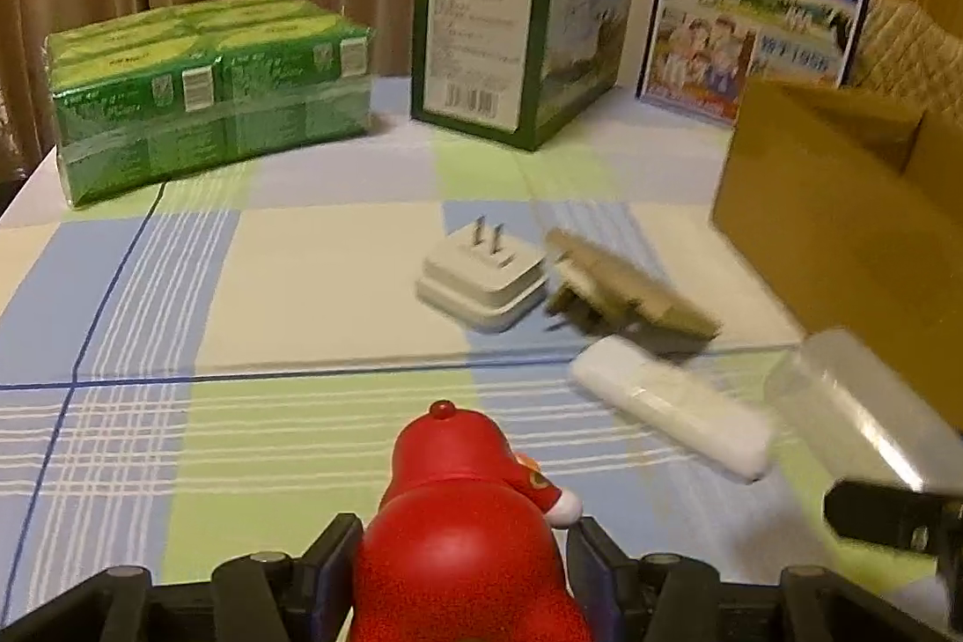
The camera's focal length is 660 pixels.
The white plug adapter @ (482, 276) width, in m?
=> It's about 0.068 meters across.
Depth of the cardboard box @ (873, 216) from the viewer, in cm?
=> Depth: 31.3 centimeters.
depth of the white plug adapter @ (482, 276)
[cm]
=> About 36.0 centimeters.
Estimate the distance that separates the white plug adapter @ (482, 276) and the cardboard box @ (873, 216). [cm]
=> About 22.7 centimeters.
